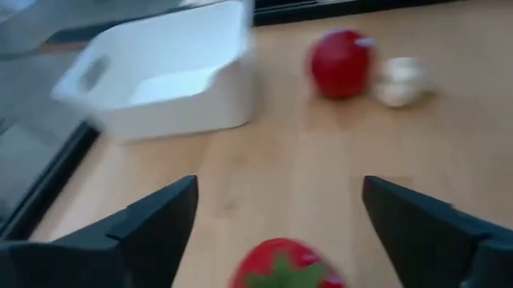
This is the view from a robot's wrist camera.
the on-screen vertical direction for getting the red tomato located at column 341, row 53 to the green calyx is down
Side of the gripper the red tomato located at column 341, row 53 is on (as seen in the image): right
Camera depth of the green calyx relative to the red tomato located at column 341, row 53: closer.
